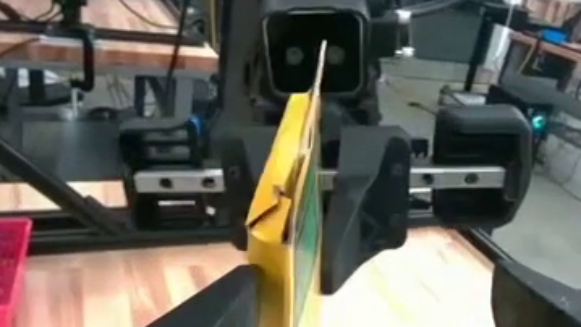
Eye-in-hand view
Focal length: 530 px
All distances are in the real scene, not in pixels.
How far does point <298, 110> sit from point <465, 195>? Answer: I get 132 millimetres.
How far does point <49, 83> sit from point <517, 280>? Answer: I get 3253 millimetres.
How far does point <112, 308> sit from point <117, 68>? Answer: I get 1137 millimetres.
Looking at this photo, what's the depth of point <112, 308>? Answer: Around 551 millimetres.
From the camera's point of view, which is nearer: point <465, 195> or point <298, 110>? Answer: Point <298, 110>.
